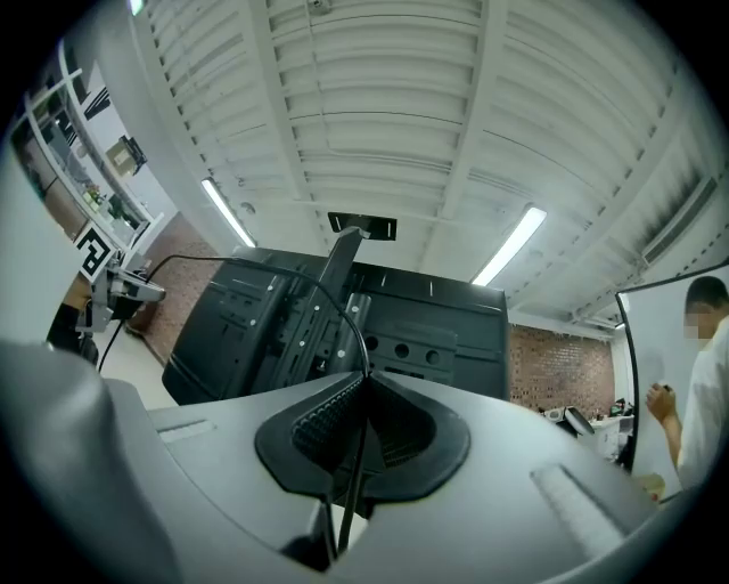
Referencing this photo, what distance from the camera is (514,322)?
7.687ft

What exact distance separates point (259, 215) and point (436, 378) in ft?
8.296

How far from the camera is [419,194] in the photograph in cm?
148.4

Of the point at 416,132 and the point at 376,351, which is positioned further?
the point at 416,132

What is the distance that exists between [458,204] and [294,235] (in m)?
2.029

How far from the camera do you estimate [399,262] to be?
245.3cm

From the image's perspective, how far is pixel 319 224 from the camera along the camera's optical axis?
2.148m

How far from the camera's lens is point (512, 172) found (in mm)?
1004

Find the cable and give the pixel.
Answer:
[338, 308]

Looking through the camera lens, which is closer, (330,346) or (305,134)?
(330,346)

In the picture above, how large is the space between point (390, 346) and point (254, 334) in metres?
0.295

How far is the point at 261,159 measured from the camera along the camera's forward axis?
1.397 metres

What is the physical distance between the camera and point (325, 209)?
1932mm

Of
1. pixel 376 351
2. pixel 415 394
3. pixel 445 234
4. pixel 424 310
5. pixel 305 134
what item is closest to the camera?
pixel 415 394

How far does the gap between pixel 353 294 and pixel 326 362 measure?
156mm

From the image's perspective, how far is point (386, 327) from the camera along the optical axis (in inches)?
14.60

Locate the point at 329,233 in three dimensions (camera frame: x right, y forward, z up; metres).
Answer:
(-0.531, 2.272, 0.749)

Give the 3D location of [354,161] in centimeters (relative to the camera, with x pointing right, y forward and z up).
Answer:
(-12.1, 134.3, 114.1)
